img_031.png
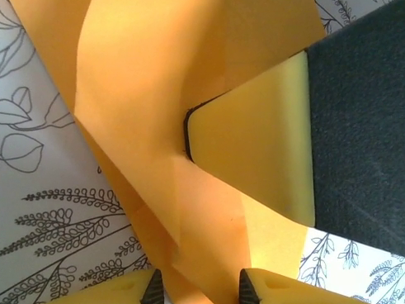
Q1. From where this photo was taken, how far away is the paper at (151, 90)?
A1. 89 mm

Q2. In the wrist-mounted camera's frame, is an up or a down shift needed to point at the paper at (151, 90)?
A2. up

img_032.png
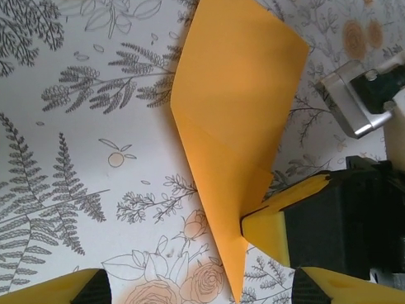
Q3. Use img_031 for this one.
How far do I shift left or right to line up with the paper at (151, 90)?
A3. 14 mm left

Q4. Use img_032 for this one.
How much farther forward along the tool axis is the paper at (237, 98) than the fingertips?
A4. 145 mm

